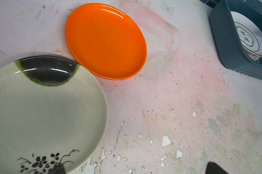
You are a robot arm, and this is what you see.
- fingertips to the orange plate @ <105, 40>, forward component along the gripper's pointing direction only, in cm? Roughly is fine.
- Approx. 22 centimetres
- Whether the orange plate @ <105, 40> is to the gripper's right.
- No
